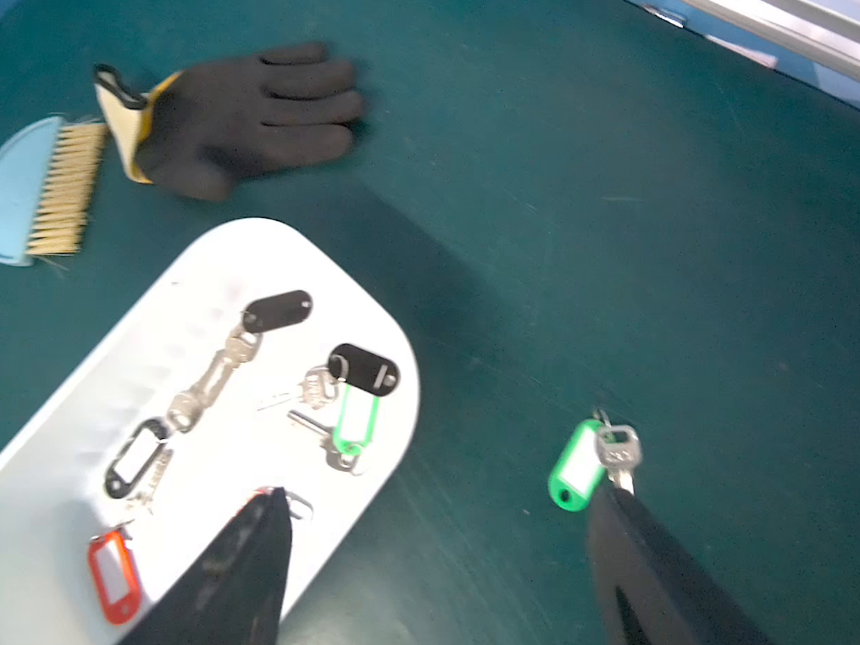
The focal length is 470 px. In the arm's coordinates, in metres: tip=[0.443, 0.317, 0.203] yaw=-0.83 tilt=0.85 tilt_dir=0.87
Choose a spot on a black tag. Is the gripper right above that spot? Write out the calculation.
Black tag: at (274, 312)
Spot straight below the gripper: (482, 488)
Error right in the picture ~ -0.134 m
Error up in the picture ~ 0.098 m
Picture right, in the arm's axes = (cos(yaw), sin(yaw)) = (cos(-0.83), sin(-0.83)) = (0.675, -0.738)
Picture up, in the arm's axes = (-sin(yaw), cos(yaw)) = (0.738, 0.675)
Move = error right * picture right + error up * picture up = -0.134 * (0.675, -0.738) + 0.098 * (0.738, 0.675) = (-0.018, 0.165) m
Goal = tip + move = (0.443, 0.317) + (-0.018, 0.165) = (0.425, 0.482) m
Length of the move = sqrt((-0.018)**2 + 0.165**2) = 0.166 m
Lined up (within 0.02 m)? 0.166 >= 0.02, so no
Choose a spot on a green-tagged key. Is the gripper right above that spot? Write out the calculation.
Green-tagged key: at (575, 477)
Spot straight below the gripper: (482, 488)
Error right in the picture ~ 0.051 m
Error up in the picture ~ 0.006 m
Picture right, in the arm's axes = (cos(yaw), sin(yaw)) = (cos(-0.83), sin(-0.83)) = (0.675, -0.738)
Picture up, in the arm's axes = (-sin(yaw), cos(yaw)) = (0.738, 0.675)
Move = error right * picture right + error up * picture up = 0.051 * (0.675, -0.738) + 0.006 * (0.738, 0.675) = (0.039, -0.034) m
Goal = tip + move = (0.443, 0.317) + (0.039, -0.034) = (0.482, 0.283) m
Length of the move = sqrt(0.039**2 + (-0.034)**2) = 0.052 m
Lined up (within 0.02 m)? 0.052 >= 0.02, so no
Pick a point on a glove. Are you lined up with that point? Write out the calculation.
Glove: at (242, 118)
Spot straight below the gripper: (482, 488)
Error right in the picture ~ -0.173 m
Error up in the picture ~ 0.237 m
Picture right, in the arm's axes = (cos(yaw), sin(yaw)) = (cos(-0.83), sin(-0.83)) = (0.675, -0.738)
Picture up, in the arm's axes = (-sin(yaw), cos(yaw)) = (0.738, 0.675)
Move = error right * picture right + error up * picture up = -0.173 * (0.675, -0.738) + 0.237 * (0.738, 0.675) = (0.058, 0.288) m
Goal = tip + move = (0.443, 0.317) + (0.058, 0.288) = (0.501, 0.605) m
Length of the move = sqrt(0.058**2 + 0.288**2) = 0.294 m
Lined up (within 0.02 m)? 0.294 >= 0.02, so no
